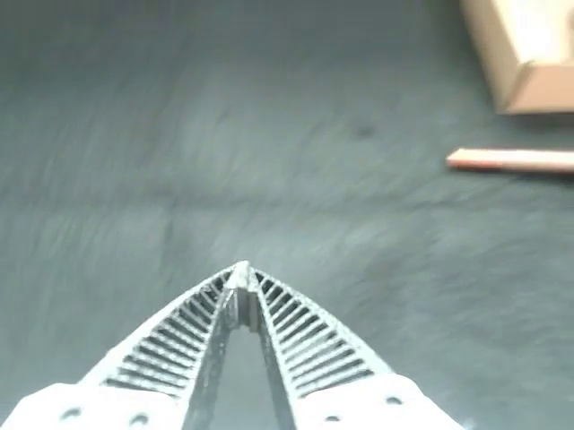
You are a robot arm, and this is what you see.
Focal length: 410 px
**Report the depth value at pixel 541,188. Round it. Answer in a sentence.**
Measured from the camera, pixel 541,188 is 22 centimetres away.

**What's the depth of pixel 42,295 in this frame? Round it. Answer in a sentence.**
From where the picture was taken, pixel 42,295 is about 21 centimetres away.

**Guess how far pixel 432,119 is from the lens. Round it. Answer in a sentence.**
The photo places pixel 432,119 at a depth of 24 centimetres.

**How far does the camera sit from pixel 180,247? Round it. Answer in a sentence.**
Looking through the camera, pixel 180,247 is about 22 centimetres away.

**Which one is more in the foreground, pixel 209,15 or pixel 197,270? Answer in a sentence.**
Checking pixel 209,15 against pixel 197,270, the one with less depth is pixel 197,270.

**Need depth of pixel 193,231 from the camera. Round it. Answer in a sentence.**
The range from the camera to pixel 193,231 is 22 centimetres.

